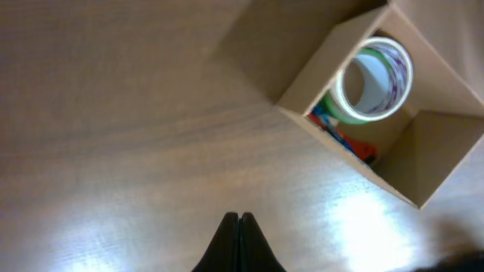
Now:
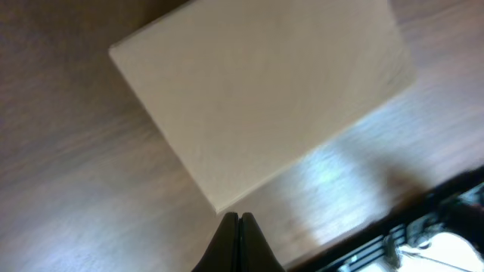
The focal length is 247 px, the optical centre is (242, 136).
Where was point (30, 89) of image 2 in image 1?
[176, 76]
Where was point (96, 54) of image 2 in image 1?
[228, 61]
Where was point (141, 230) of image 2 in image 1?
[213, 212]
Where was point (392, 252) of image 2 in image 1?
out of view
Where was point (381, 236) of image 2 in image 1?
out of view
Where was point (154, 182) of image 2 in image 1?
[237, 172]
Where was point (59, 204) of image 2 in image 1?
[162, 171]
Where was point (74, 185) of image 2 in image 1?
[178, 158]
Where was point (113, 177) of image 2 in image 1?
[209, 159]
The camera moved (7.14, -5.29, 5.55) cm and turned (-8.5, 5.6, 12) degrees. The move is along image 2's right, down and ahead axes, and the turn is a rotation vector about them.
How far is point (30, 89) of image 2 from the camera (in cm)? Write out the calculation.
In image 1: (176, 76)
Lens distortion: small
Corrected for the turn = (176, 76) rotated by (8.5, -5.6, -12) degrees = (130, 52)
Disparity in x = 130 - 30 = 100 px
Pixels from centre = 130 - 242 = -112 px
Depth = (focal length * move right - pixels from centre * move ahead) / disparity = (247 * 7.14 - (-112) * 5.55) / 100 = (1763.58 - (-621.6)) / 100 = 2385.18 / 100 = 23.9 cm
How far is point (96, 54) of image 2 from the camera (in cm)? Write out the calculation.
In image 1: (228, 61)
Lens distortion: small
Corrected for the turn = (228, 61) rotated by (8.5, -5.6, -12) degrees = (182, 25)
Disparity in x = 182 - 96 = 86 px
Pixels from centre = 182 - 242 = -60 px
Depth = (focal length * move right - pixels from centre * move ahead) / disparity = (247 * 7.14 - (-60) * 5.55) / 86 = (1763.58 - (-333)) / 86 = 2096.58 / 86 = 24.4 cm
